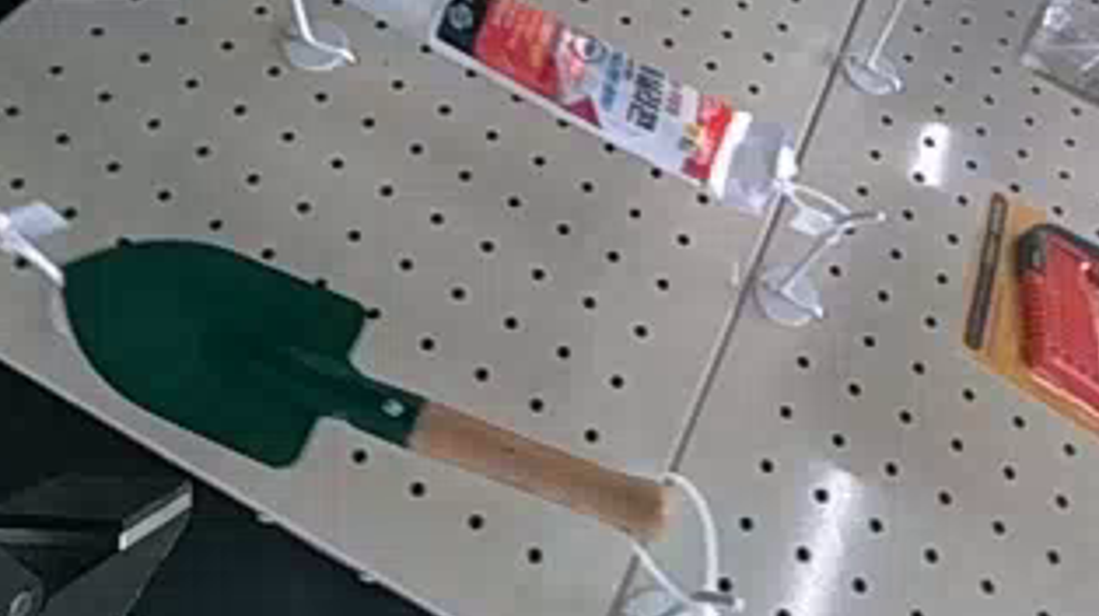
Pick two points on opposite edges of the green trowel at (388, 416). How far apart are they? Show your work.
Real size ≈ 21.4 cm
Opposite edges: (68, 279), (660, 533)
Apparent size = √((660 - 68)² + (533 - 279)²) = 644 px
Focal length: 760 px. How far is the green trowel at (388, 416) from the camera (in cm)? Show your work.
Depth = focal length × real size / apparent size = 760 × 21.4 / 644 = 25.3 cm
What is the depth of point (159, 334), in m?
0.244
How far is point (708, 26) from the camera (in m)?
0.469
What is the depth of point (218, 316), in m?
0.251
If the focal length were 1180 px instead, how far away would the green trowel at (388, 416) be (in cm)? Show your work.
Depth = focal length × real size / apparent size = 1180 × 21.4 / 644 = 39.2 cm
